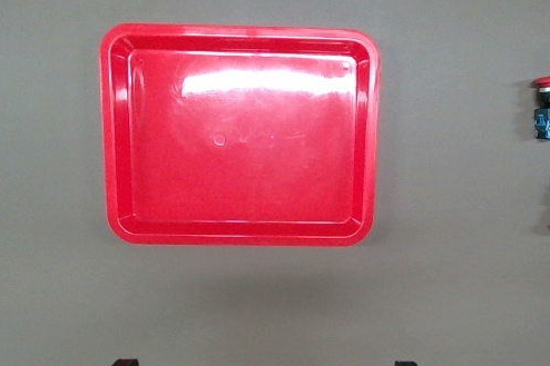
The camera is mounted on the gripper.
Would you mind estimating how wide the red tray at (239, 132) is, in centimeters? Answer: 32.9 centimeters
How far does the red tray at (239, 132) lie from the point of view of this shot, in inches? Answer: 21.6 inches
